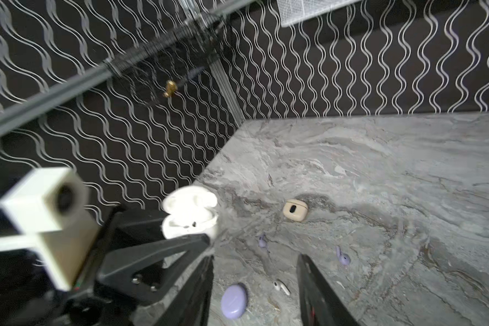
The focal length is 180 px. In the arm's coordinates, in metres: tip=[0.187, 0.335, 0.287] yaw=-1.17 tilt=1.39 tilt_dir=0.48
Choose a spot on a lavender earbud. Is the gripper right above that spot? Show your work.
Lavender earbud: pixel (344, 258)
Where the gripper would land: below the picture
Error right in the picture ≈ 0.066 m
Error up in the picture ≈ 0.111 m
Picture right, in the arm's axes = (cos(yaw), sin(yaw)) = (cos(-1.17), sin(-1.17)) = (0.390, -0.921)
Picture up, in the arm's axes = (-sin(yaw), cos(yaw)) = (0.921, 0.390)
Move = error right × picture right + error up × picture up = 0.066 × (0.390, -0.921) + 0.111 × (0.921, 0.390) = (0.128, -0.017) m
Goal = tip + move = (0.187, 0.335) + (0.128, -0.017) = (0.315, 0.318) m
Length of the move = √(0.128² + (-0.017)²) = 0.129 m
Lined up (within 0.02 m)? 0.129 ≥ 0.02, so no
